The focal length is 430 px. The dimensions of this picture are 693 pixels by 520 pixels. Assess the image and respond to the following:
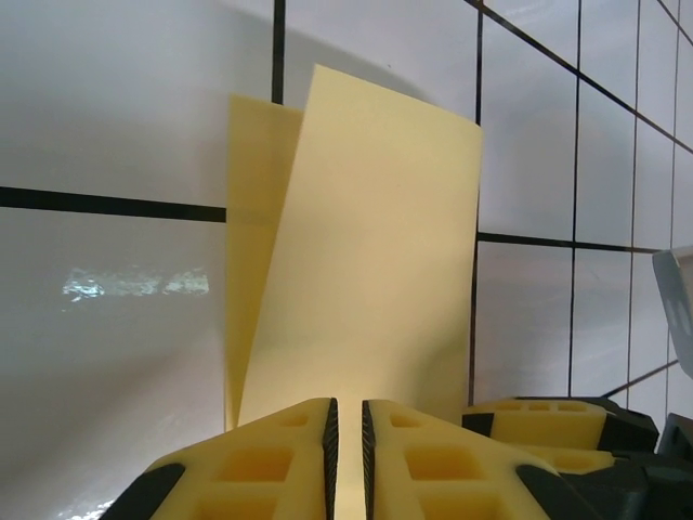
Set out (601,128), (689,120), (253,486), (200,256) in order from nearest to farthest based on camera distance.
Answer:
(253,486)
(200,256)
(601,128)
(689,120)

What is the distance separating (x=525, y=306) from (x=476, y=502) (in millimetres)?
174

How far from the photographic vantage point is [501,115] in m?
0.197

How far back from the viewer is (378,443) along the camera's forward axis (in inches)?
2.76

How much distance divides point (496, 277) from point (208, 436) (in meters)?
0.142

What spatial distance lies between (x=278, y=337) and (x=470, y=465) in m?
0.069

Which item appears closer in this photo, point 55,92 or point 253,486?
point 253,486

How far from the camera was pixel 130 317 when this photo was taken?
3.92 inches

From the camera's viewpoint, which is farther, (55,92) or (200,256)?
(200,256)

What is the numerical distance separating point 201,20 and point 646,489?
0.159 m

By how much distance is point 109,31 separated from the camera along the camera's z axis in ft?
0.313

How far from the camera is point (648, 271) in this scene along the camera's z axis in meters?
0.339

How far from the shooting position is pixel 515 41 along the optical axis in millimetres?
204

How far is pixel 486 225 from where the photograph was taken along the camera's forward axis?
192 mm

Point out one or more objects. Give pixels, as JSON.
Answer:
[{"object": "paper", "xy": [368, 238]}]

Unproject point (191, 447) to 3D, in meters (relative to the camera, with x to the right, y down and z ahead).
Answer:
(-0.025, 0.030, 0.070)

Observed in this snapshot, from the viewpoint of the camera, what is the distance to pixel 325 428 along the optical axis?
0.248ft

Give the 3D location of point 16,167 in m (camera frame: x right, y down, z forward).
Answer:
(-0.066, -0.019, 0.086)
